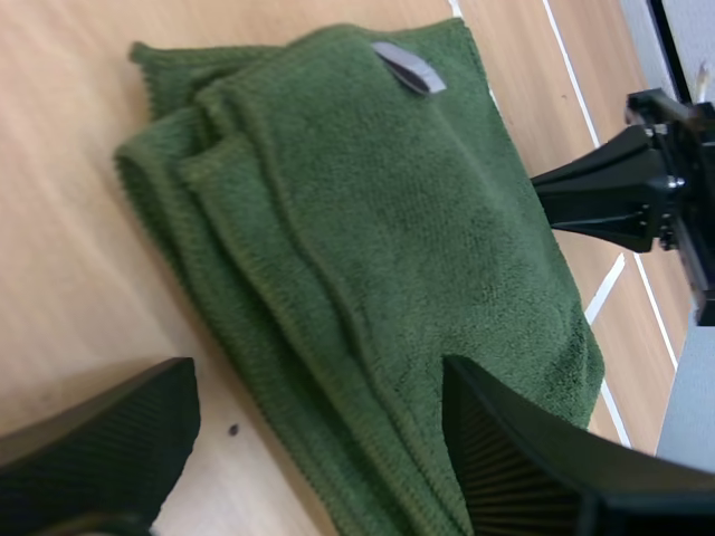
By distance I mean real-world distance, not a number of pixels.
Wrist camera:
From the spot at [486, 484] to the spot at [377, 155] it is 9.8 cm.
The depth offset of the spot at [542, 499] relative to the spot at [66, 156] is -4.3 cm.
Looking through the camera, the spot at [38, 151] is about 10.4 cm away.
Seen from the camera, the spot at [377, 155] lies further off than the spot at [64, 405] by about 4.1 cm.
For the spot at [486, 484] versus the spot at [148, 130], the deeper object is the spot at [148, 130].
